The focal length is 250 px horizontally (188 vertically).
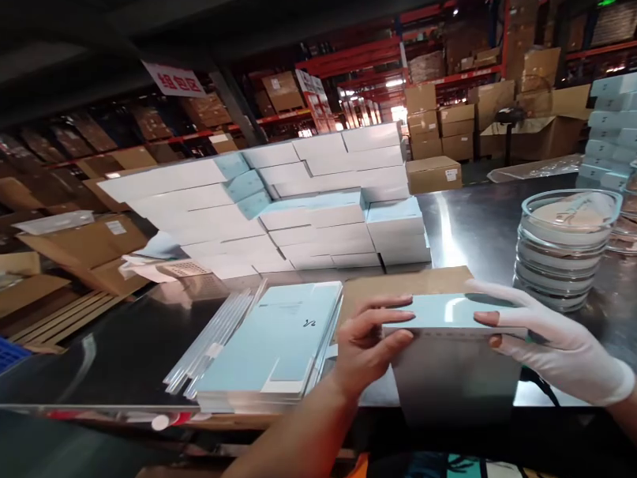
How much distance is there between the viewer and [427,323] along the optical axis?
0.24 m

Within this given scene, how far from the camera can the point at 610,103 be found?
657mm

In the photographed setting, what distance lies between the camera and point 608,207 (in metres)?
0.30

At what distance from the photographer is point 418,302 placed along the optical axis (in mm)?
274

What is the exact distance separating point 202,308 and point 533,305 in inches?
47.78

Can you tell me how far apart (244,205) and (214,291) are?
0.60 metres

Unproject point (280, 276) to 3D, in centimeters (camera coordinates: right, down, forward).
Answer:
(-11.4, 16.4, 87.5)

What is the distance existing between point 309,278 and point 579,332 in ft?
2.39

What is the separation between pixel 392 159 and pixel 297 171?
0.29 metres

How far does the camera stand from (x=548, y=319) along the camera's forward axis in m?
0.18

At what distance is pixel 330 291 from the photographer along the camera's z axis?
0.61 m

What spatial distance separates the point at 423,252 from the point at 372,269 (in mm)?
180

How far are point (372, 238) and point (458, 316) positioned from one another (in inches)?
16.86

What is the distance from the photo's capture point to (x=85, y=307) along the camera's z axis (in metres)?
2.58

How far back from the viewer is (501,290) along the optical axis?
0.748ft

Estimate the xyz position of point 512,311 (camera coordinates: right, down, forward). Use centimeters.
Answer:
(17.7, 9.0, 19.9)

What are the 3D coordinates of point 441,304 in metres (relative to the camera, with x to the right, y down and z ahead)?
(0.137, 0.097, 0.258)

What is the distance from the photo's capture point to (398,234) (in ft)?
2.00
